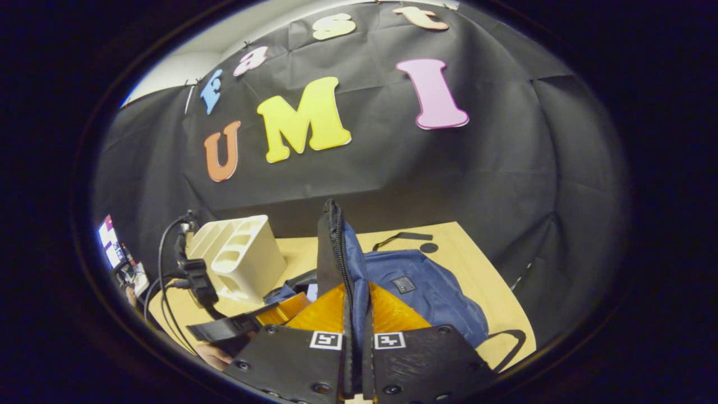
Which one is more in the foreground, pixel (351,208) or the table located at (488,292)?

The table located at (488,292)

I need to know which is nearer the camera, pixel (358,141) or pixel (372,236).

Pixel (358,141)

Distance of the black strap located at (401,235) from the lens?

617 mm

Has pixel (411,236) got more than 420 mm of space between it and the camera? (yes/no)

Yes

Tell me the distance between the camera and pixel (332,105).

496 mm

distance camera pixel (218,200)

763 mm

Distance, the black strap located at (401,235) to the table located at (488,292)?

370 mm

Checking: how far is pixel (481,191) from my camera right now?

500 mm

